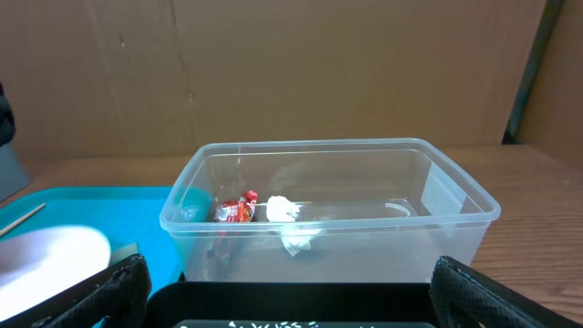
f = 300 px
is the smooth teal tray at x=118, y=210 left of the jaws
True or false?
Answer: true
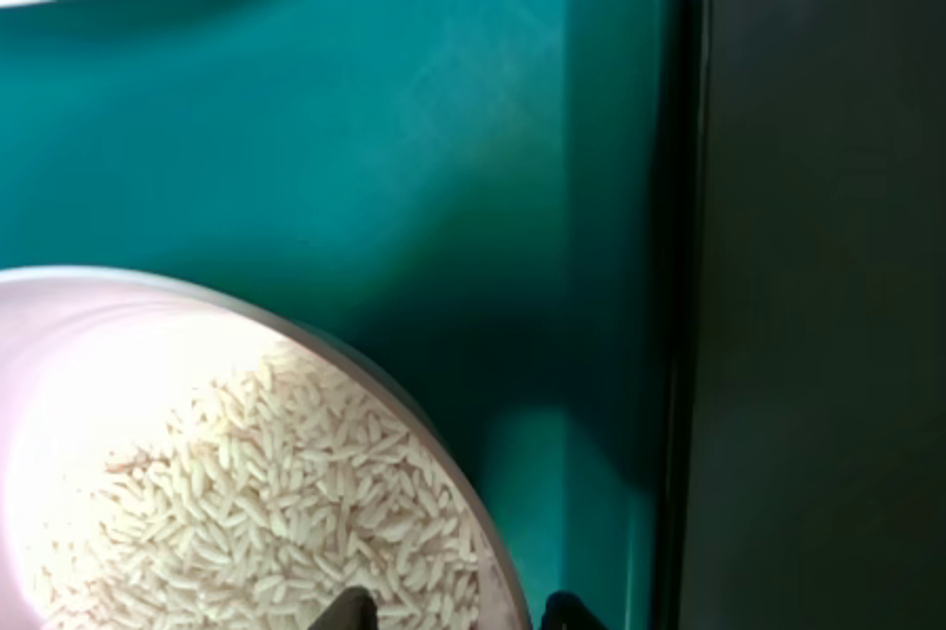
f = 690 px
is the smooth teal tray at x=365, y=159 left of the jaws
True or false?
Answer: true
